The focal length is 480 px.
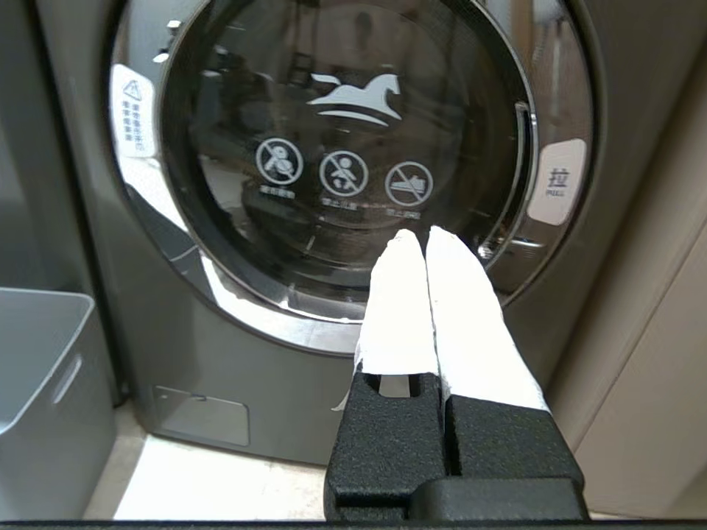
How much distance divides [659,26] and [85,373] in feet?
2.70

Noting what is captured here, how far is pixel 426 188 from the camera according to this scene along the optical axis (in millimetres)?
550

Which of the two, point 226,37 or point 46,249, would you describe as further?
point 46,249

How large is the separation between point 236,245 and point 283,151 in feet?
0.47

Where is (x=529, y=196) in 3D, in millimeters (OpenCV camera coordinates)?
(198, -77, 526)

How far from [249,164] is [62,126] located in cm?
26.6

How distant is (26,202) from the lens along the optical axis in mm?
658

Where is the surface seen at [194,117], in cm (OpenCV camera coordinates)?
(-17.5, -16.3, 53.8)

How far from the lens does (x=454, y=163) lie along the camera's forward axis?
21.03 inches

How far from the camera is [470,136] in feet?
1.70

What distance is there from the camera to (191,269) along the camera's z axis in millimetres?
636

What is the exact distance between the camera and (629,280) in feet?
1.92

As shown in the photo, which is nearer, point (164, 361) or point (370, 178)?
point (370, 178)

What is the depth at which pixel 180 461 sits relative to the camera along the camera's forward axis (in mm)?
845

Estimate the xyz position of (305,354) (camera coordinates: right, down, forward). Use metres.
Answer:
(-0.070, 0.131, 0.699)

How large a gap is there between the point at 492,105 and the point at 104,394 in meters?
0.72

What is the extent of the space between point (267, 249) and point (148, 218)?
15.1 cm

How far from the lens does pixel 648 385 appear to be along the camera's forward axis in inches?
24.97

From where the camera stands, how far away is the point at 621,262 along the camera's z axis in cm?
59.1

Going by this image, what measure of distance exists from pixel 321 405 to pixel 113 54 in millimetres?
546
